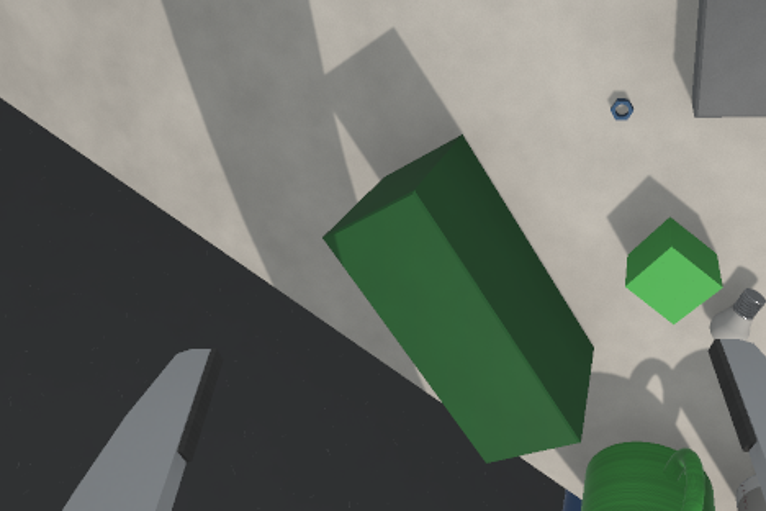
- Does the bulb at (737, 316) lie on the left-hand or right-hand side of the gripper?
- right
- If we only count the gripper's forward direction, how far is the nut at (622, 102) from the fingertips?
- 170 mm
- Does aligning the hand with the cube at (673, 271) involve moving right?
- yes
- How far should the hand move laterally to line up with the block at (761, 25)?
- right: 121 mm
